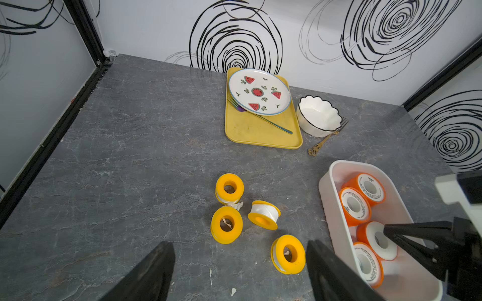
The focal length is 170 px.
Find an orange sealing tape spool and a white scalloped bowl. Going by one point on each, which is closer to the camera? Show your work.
Orange sealing tape spool: pixel (357, 210), depth ≈ 34.8 cm
White scalloped bowl: pixel (318, 117), depth ≈ 54.7 cm
Depths: 34.8 < 54.7
Closer to the camera: orange sealing tape spool
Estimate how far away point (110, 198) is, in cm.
31.3
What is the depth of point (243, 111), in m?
0.497
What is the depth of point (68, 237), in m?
0.271
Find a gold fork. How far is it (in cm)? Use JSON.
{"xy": [313, 151], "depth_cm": 47.6}
